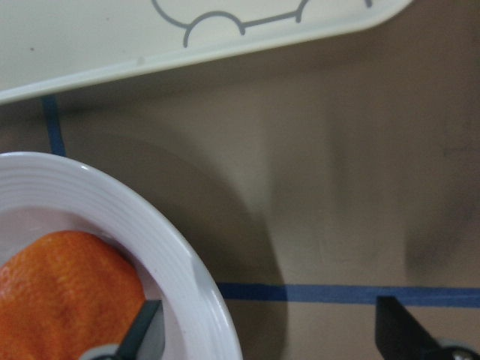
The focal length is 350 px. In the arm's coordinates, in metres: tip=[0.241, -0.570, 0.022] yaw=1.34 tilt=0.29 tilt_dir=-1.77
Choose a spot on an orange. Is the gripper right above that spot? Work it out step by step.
Orange: pixel (72, 298)
Spot straight below the gripper: (277, 284)
Error right in the image: about -0.084 m
Error up in the image: about 0.007 m, ignoring height (the point only appears below the landing spot because of the viewpoint)
Image right, in the arm's axes = (cos(yaw), sin(yaw)) = (cos(1.34), sin(1.34)) = (0.229, 0.973)
Image up, in the arm's axes = (-sin(yaw), cos(yaw)) = (-0.973, 0.229)
Move = error right * image right + error up * image up = -0.084 * (0.229, 0.973) + 0.007 * (-0.973, 0.229) = (-0.026, -0.080) m
Target = tip + move = (0.241, -0.570) + (-0.026, -0.080) = (0.215, -0.650) m
Distance to move = sqrt((-0.026)^2 + (-0.080)^2) = 0.084 m
Lined up (within 0.02 m)? 0.084 >= 0.02, so no
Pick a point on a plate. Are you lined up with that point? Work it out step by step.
Plate: pixel (50, 193)
Spot straight below the gripper: (277, 284)
Error right in the image: about -0.112 m
Error up in the image: about 0.051 m
Image right, in the arm's axes = (cos(yaw), sin(yaw)) = (cos(1.34), sin(1.34)) = (0.229, 0.973)
Image up, in the arm's axes = (-sin(yaw), cos(yaw)) = (-0.973, 0.229)
Move = error right * image right + error up * image up = -0.112 * (0.229, 0.973) + 0.051 * (-0.973, 0.229) = (-0.075, -0.097) m
Target = tip + move = (0.241, -0.570) + (-0.075, -0.097) = (0.166, -0.667) m
Distance to move = sqrt((-0.075)^2 + (-0.097)^2) = 0.123 m
Lined up (within 0.02 m)? 0.123 >= 0.02, so no
